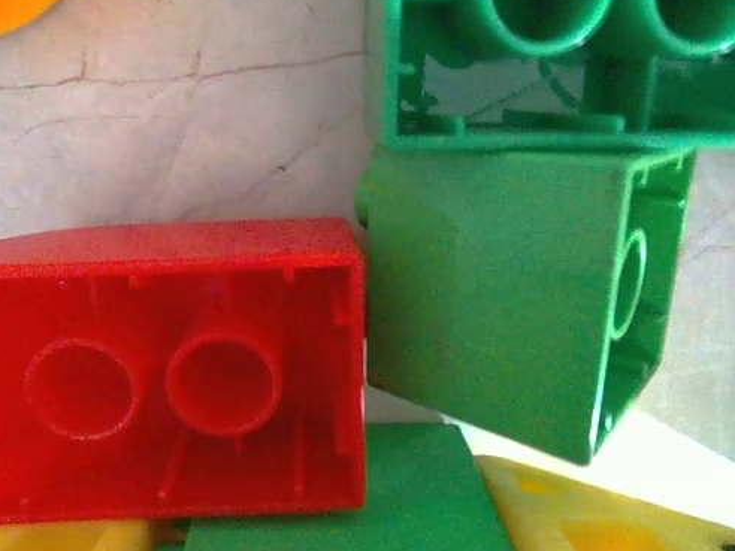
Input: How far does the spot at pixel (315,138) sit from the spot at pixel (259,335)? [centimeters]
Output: 3 centimeters
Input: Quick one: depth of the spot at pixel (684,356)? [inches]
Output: 4 inches
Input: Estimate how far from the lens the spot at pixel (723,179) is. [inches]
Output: 3 inches
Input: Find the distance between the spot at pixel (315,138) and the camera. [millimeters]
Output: 79 millimeters
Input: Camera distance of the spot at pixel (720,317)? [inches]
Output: 4 inches
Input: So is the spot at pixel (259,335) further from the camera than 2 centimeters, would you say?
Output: Yep
